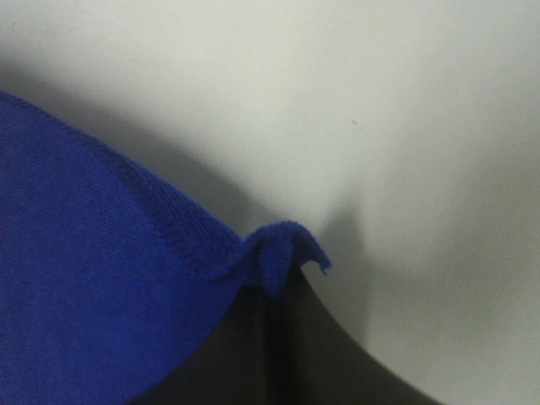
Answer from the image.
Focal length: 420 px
Please report the distance between the lens and point (414,189).
5.9 in
How far are point (414,189) and point (57,380) from each other?
6.0 in
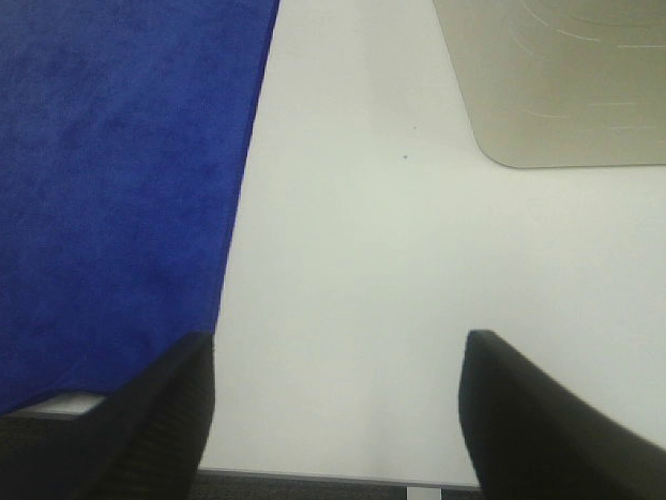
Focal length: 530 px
Please report the distance between the lens and point (154,48).
18.2 in
How far are point (433,440) and point (415,376) from each other?
1.5 in
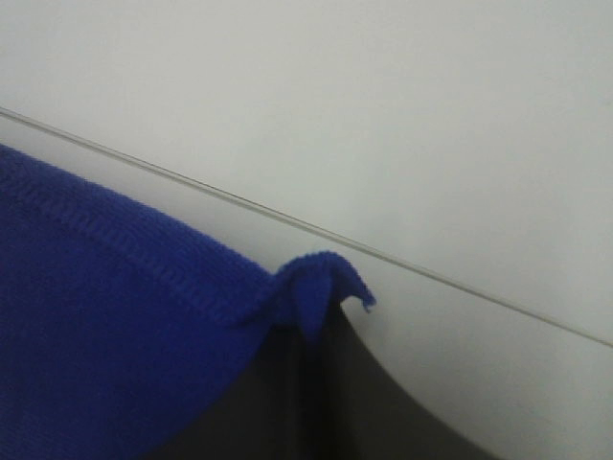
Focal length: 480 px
Please report the distance between the lens and point (233,175).
7.6 in
How far are point (17,142) and point (339,229) from each other?
5.2 in
